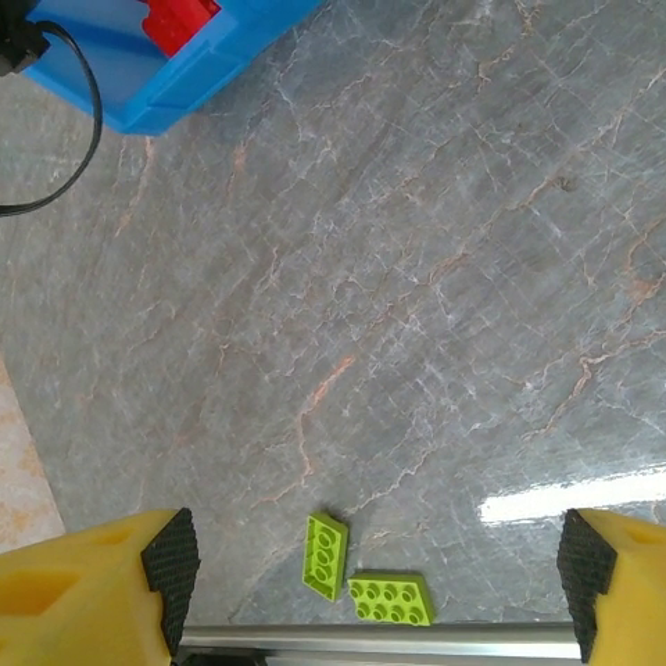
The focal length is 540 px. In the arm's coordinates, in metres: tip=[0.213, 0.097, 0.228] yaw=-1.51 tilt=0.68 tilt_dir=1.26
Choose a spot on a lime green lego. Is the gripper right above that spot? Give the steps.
Lime green lego: pixel (386, 597)
Spot straight below the gripper: (642, 322)
Offset right in the picture ≈ -0.141 m
Offset up in the picture ≈ -0.212 m
Picture right, in the arm's axes = (cos(yaw), sin(yaw)) = (cos(-1.51), sin(-1.51)) = (0.061, -0.998)
Picture up, in the arm's axes = (-sin(yaw), cos(yaw)) = (0.998, 0.061)
Move = offset right · picture right + offset up · picture up = -0.141 · (0.061, -0.998) + (-0.212) · (0.998, 0.061) = (-0.220, 0.128) m
Target = tip + move = (0.213, 0.097) + (-0.220, 0.128) = (-0.007, 0.225) m
Length of the move = √((-0.220)² + 0.128²) = 0.255 m
Lined up (within 0.02 m)? 0.255 ≥ 0.02, so no
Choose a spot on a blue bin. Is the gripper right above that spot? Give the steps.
Blue bin: pixel (149, 89)
Spot straight below the gripper: (642, 322)
Offset right in the picture ≈ -0.299 m
Offset up in the picture ≈ 0.131 m
Picture right, in the arm's axes = (cos(yaw), sin(yaw)) = (cos(-1.51), sin(-1.51)) = (0.061, -0.998)
Picture up, in the arm's axes = (-sin(yaw), cos(yaw)) = (0.998, 0.061)
Move = offset right · picture right + offset up · picture up = -0.299 · (0.061, -0.998) + 0.131 · (0.998, 0.061) = (0.112, 0.306) m
Target = tip + move = (0.213, 0.097) + (0.112, 0.306) = (0.325, 0.403) m
Length of the move = √(0.112² + 0.306²) = 0.326 m
Lined up (within 0.02 m)? 0.326 ≥ 0.02, so no
